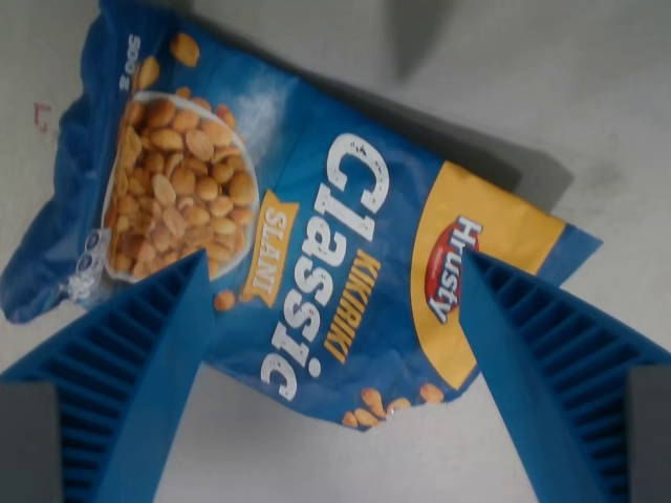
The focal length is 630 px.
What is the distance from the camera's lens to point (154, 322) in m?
0.13

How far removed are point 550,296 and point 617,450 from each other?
1.33 inches

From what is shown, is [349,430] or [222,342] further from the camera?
[349,430]

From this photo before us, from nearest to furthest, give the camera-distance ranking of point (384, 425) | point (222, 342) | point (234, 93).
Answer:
point (234, 93), point (222, 342), point (384, 425)

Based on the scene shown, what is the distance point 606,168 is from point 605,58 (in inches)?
1.87

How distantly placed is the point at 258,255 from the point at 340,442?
0.389 ft

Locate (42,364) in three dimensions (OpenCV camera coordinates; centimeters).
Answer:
(-4.7, 1.7, 10.1)

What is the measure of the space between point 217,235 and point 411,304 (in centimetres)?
9.1

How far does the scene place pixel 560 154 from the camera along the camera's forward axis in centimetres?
28.1

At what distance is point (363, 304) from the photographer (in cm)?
28.4

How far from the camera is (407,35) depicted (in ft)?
0.85

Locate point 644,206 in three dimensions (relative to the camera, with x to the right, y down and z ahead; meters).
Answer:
(0.139, -0.023, 0.291)

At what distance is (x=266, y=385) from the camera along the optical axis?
0.992 ft

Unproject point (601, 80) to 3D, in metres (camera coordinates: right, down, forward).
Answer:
(0.110, -0.075, 0.269)

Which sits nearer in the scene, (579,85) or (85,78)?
(85,78)

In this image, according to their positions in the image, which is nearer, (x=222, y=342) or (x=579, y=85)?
(x=579, y=85)

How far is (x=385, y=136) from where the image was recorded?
259mm

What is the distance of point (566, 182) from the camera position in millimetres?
286

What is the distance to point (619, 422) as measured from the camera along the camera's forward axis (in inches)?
3.72

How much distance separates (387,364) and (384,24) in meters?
0.14

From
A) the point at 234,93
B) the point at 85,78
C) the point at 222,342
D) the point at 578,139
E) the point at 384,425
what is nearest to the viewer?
the point at 85,78

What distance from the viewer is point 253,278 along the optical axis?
0.29m

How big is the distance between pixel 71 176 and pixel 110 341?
14.8 cm
